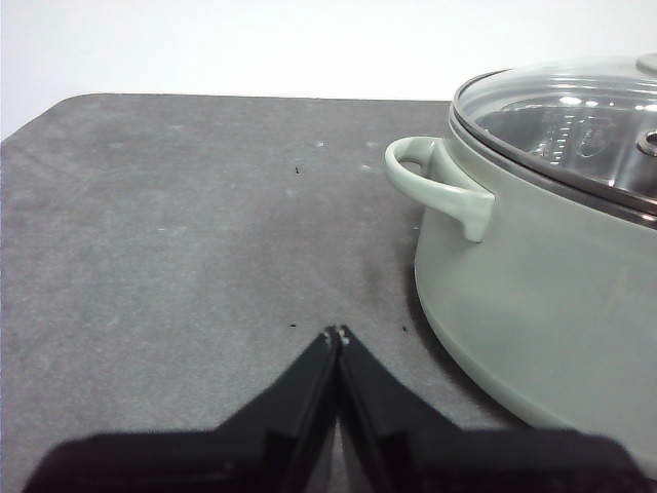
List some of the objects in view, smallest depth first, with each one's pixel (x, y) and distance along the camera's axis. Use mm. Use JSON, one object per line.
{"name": "light green cooking pot", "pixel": [536, 259], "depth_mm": 196}
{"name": "glass pot lid", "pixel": [589, 126], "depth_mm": 321}

